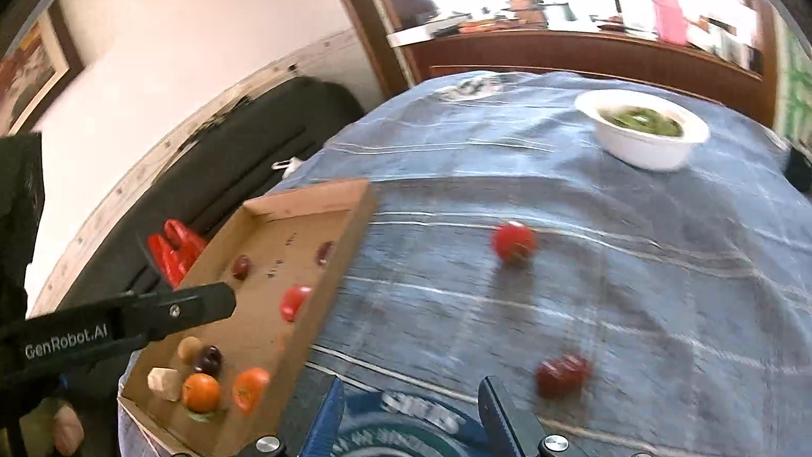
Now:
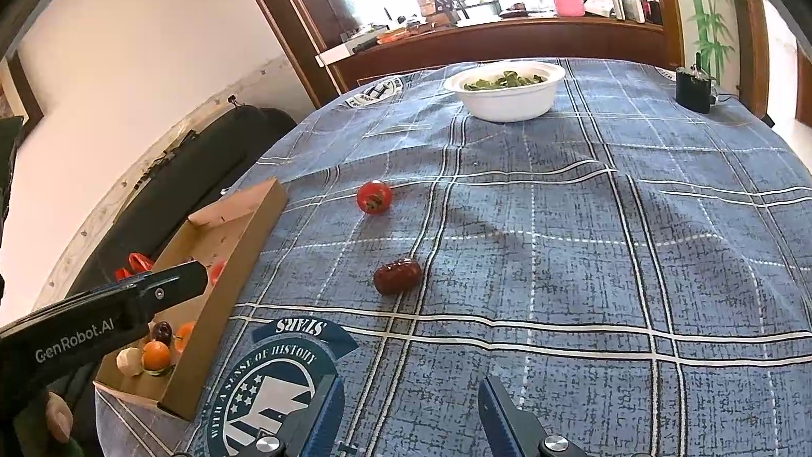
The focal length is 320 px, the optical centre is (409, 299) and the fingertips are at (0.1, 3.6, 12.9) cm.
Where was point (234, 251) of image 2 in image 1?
[321, 275]
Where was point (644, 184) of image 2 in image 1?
[778, 293]
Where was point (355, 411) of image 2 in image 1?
out of view
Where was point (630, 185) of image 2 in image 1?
[769, 293]
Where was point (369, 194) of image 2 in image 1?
[514, 241]
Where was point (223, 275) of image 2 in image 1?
[309, 308]
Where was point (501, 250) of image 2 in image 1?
[666, 358]
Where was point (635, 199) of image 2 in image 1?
[772, 311]
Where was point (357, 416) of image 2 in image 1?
out of view
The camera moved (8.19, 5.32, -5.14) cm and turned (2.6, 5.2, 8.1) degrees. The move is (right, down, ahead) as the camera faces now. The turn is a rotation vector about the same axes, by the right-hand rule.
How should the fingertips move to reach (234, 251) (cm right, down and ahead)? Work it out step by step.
Same point in image 1: (321, 275)
Lens distortion: too large to triangulate
Depth by eye ~ 27.6 cm
Right of the camera ~ -17.1 cm
Down from the camera ~ -4.8 cm
Offset = (right, down, depth) - fingertips = (-17.1, -4.8, 27.6) - (0.1, 3.6, 12.9) = (-17.2, -8.4, 14.7) cm
Between the fingers? no
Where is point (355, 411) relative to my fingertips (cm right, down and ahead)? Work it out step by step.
Same point in image 1: out of view, so can't triangulate
Depth by eye ~ 17.0 cm
Right of the camera ~ -3.0 cm
Down from the camera ~ 6.3 cm
Offset = (right, down, depth) - fingertips = (-3.0, 6.3, 17.0) - (0.1, 3.6, 12.9) = (-3.1, 2.7, 4.1) cm
Between the fingers? no
